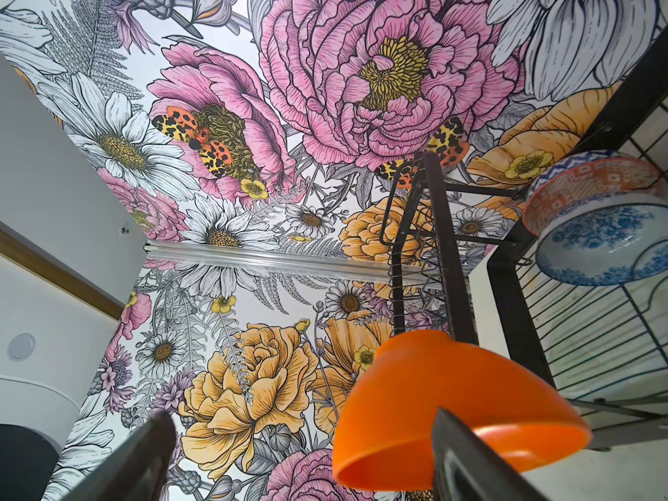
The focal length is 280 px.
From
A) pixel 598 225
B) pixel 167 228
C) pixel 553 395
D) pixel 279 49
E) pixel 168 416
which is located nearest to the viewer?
pixel 168 416

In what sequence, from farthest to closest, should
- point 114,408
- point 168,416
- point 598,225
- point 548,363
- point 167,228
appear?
point 167,228 > point 114,408 > point 548,363 > point 598,225 > point 168,416

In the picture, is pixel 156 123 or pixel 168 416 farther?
pixel 156 123

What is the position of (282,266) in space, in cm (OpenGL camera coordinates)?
(-15.4, -4.5, -81.1)

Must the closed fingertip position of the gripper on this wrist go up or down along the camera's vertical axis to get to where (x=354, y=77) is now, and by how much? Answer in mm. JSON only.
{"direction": "up", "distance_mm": 289}

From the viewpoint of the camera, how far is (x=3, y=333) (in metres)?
1.220

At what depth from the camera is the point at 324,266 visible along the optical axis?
814mm

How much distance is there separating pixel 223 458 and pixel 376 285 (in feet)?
1.781

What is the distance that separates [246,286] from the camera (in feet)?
2.567

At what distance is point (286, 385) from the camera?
0.661 m

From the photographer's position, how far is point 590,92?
427mm

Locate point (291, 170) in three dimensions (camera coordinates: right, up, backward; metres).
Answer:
(-0.090, 0.151, -0.572)

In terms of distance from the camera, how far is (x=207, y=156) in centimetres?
55.6

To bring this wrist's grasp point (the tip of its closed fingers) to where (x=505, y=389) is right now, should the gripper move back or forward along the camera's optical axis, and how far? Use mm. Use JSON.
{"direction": "forward", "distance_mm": 40}

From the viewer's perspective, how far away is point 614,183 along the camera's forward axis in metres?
0.322

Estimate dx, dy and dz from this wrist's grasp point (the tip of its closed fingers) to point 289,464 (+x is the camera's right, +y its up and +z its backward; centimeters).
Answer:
(-8.7, -37.7, -48.9)

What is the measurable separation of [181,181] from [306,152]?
1.018 feet

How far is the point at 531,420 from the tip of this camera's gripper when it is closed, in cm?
10.0

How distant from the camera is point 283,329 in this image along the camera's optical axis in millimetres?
729

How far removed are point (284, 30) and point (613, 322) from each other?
1.760 ft

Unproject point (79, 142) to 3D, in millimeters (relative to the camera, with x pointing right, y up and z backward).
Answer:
(-537, 214, -541)

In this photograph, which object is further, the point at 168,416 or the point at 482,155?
the point at 482,155

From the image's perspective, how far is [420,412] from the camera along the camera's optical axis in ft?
0.417

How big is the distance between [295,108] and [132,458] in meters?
0.486

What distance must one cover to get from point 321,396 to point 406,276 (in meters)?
0.381

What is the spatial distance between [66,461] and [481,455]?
0.873 meters

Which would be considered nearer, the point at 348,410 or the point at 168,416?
the point at 168,416
